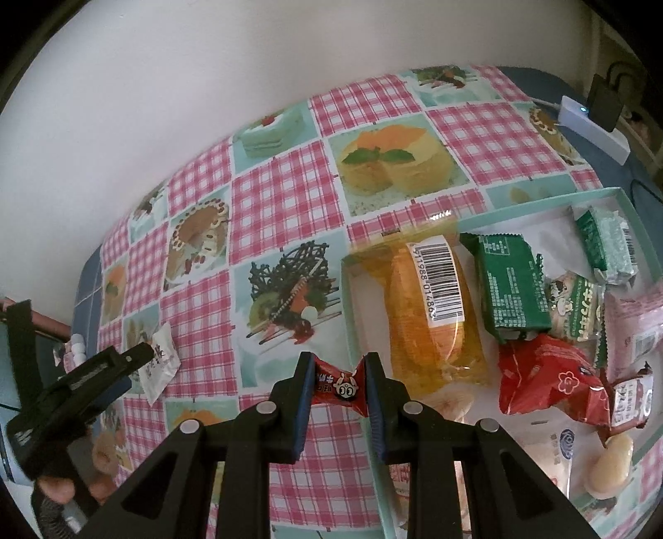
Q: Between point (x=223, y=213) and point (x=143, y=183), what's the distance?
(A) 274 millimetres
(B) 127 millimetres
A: A
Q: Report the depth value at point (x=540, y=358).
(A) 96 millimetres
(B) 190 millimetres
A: A
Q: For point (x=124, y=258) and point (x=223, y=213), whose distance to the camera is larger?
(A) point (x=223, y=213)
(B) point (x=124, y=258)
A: B
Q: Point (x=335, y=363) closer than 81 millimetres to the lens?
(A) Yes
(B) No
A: B
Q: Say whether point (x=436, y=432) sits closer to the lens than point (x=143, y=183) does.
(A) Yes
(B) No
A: A
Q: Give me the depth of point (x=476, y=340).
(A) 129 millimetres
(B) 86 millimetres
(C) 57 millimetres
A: A
